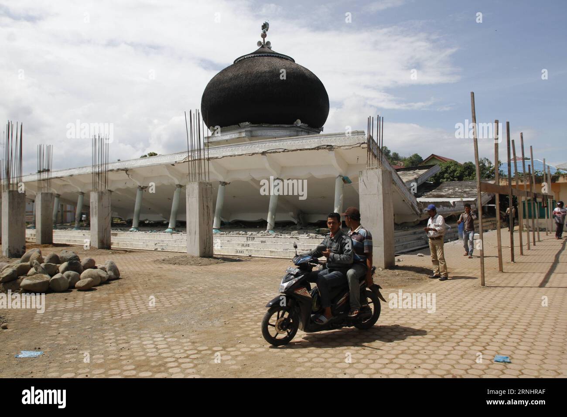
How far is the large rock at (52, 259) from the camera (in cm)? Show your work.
Edges: (44, 261), (60, 261)
Real span: about 37.0 cm
Apparent span = 60 - 44 = 16 px
Focal length: about 410 px
Depth = focal length * real span / apparent span = 410 * 37.0 / 16 = 948.1 cm
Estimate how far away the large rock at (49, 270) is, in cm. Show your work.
Edges: (41, 266), (58, 266)
Real span: about 33.9 cm
Apparent span = 58 - 41 = 17 px
Depth = focal length * real span / apparent span = 410 * 33.9 / 17 = 817.6 cm
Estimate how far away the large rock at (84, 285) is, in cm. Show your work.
Edges: (75, 285), (94, 283)
Real span: about 37.2 cm
Apparent span = sqrt((94 - 75)^2 + (285 - 283)^2) = 19 px
Depth = focal length * real span / apparent span = 410 * 37.2 / 19 = 802.7 cm
